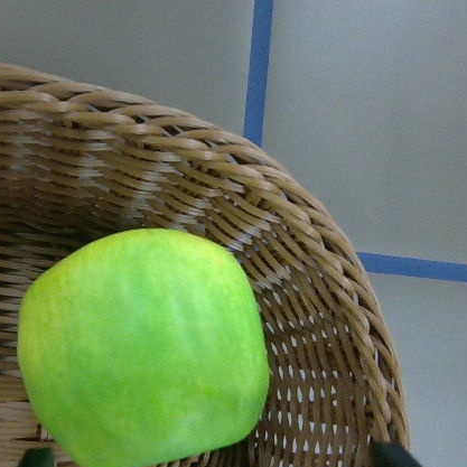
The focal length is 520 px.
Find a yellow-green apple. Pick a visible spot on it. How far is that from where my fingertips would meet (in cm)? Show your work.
Where the fingertips would meet: pixel (209, 456), depth ≈ 16.0 cm
Yellow-green apple: pixel (141, 347), depth ≈ 16.1 cm
Forward = object depth − fingertip depth = 16.1 − 16.0 = 0.1 cm
Right of the fingertips ≈ -2.1 cm
Down from the fingertips ≈ -3.3 cm
Distance = √(forward² + right² + down²) = √(0.1² + (-2.1)² + (-3.3)²) = 3.9 cm
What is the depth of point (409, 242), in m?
0.284
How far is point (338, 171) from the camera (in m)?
0.274
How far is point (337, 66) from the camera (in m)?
0.272
